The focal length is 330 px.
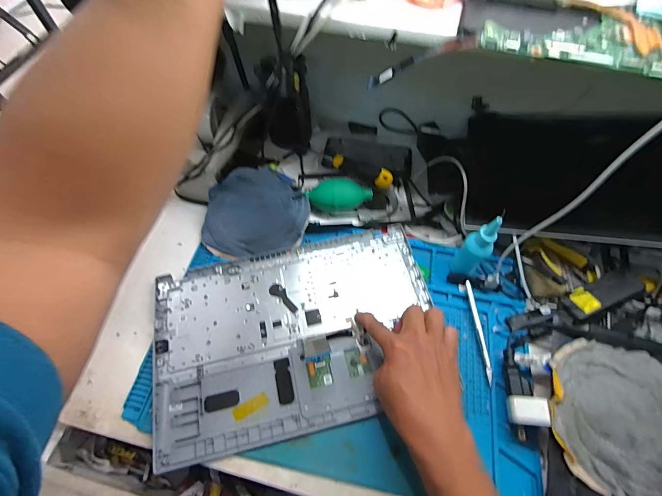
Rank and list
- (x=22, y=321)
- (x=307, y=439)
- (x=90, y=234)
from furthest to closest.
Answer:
(x=307, y=439), (x=90, y=234), (x=22, y=321)

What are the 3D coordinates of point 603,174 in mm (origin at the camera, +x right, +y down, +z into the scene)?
(217, -58, 266)

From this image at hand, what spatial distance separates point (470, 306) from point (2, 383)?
453mm

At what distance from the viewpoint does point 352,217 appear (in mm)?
514

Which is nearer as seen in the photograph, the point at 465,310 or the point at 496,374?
the point at 496,374

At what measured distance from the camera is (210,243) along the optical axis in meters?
0.504

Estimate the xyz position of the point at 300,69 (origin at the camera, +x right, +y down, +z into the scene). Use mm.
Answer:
(-47, -275, 513)

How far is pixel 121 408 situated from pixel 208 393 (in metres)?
0.108

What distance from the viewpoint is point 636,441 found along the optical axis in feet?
1.120

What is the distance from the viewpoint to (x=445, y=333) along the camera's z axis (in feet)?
1.252

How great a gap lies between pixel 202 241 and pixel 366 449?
0.360 m

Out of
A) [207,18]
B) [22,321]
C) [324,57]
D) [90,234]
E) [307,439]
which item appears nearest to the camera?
[22,321]

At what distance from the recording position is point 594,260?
18.63 inches

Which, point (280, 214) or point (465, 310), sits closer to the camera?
point (465, 310)

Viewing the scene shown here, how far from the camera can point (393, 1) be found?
348 mm

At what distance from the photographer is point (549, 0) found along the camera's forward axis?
33.3 centimetres

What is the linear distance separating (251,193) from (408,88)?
333mm

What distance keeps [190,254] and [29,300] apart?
34.7 cm

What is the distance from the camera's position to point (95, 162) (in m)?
0.189

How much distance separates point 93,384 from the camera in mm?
415

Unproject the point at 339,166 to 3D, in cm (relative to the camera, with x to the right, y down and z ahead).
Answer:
(1.4, -13.3, 54.6)

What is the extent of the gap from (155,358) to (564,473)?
0.476m

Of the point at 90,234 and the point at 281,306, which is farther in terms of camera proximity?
the point at 281,306
